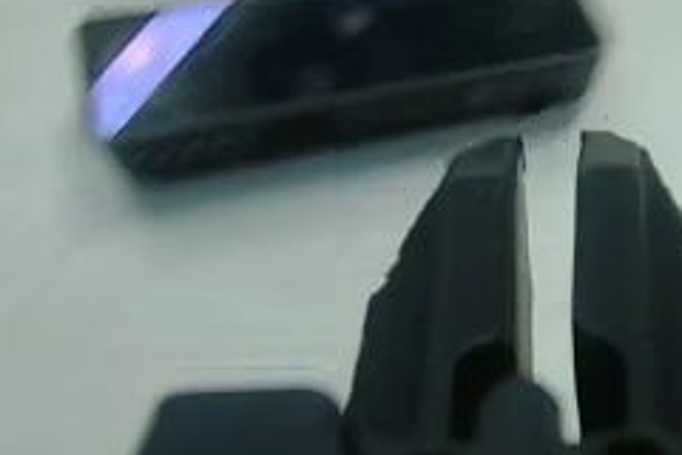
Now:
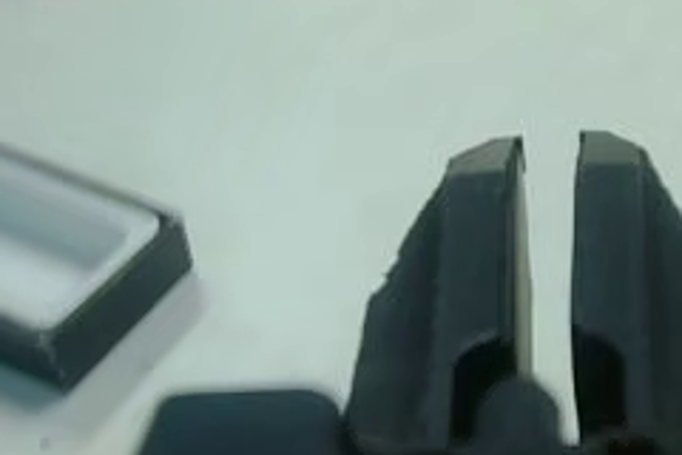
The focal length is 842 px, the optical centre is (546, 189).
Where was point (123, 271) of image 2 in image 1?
out of view
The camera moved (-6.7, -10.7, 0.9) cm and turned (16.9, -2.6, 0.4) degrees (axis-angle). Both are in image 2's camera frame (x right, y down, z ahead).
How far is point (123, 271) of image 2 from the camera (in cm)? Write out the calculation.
In image 1: out of view, so can't triangulate
Depth ≈ 21.7 cm
